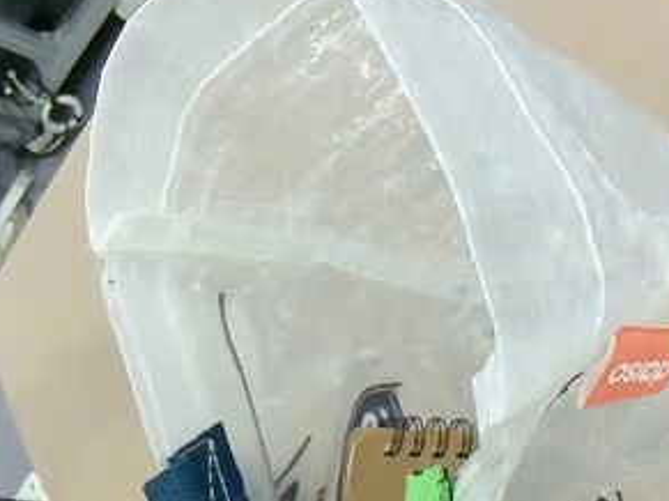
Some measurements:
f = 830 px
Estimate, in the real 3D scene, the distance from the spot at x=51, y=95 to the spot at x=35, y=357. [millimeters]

approx. 1811 millimeters

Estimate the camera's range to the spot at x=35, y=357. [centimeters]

approx. 71.5 centimeters

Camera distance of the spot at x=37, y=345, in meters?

approx. 0.716 meters

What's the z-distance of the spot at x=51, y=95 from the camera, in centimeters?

approx. 234.4 centimeters

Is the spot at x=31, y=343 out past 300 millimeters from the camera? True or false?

true

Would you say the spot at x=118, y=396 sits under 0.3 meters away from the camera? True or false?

false

